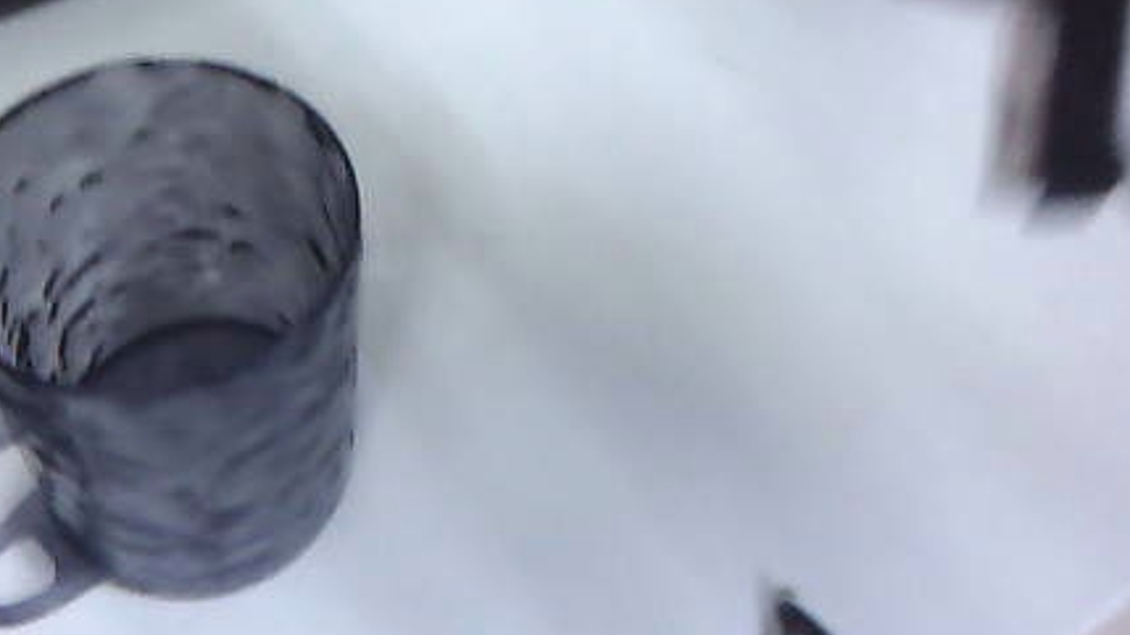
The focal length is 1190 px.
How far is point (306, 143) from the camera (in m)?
0.246
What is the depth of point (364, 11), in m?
0.395
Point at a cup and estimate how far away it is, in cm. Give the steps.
Location: (146, 235)
Edge pixels: (11, 623), (263, 80)
Span in the image = √((263 − 11)² + (623 − 80)²) = 599 px
Physical span ≈ 13.3 cm
Depth = focal length × physical span ÷ span in the image = 1190 × 13.3 ÷ 599 = 26.4 cm
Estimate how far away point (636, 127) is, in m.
0.366
